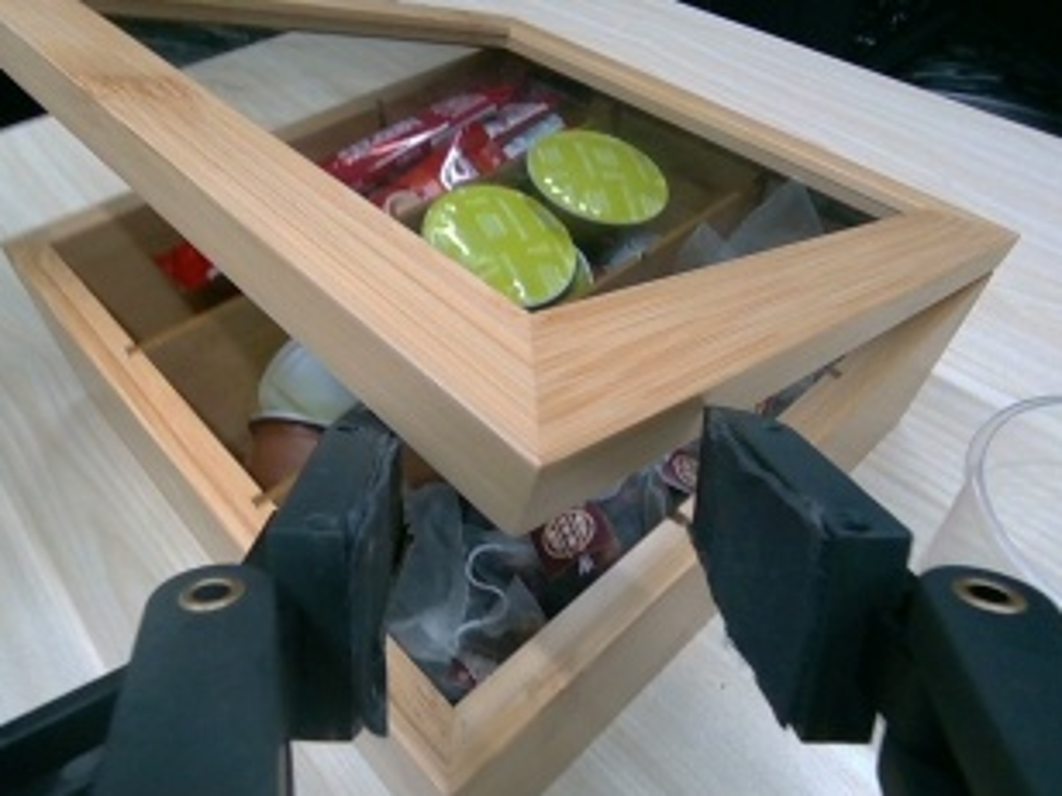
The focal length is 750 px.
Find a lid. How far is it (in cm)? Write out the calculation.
Location: (594, 177)
Opposite edges: (536, 147), (659, 208)
Size in the image = sqrt((659 - 536)^2 + (208 - 147)^2) = 137 px
True size ≈ 5.0 cm
Distance = focal length * true size / size in the image = 750 * 5.0 / 137 = 27.4 cm
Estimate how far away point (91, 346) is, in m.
0.21
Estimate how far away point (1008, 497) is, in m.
0.19
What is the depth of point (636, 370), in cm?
10.0
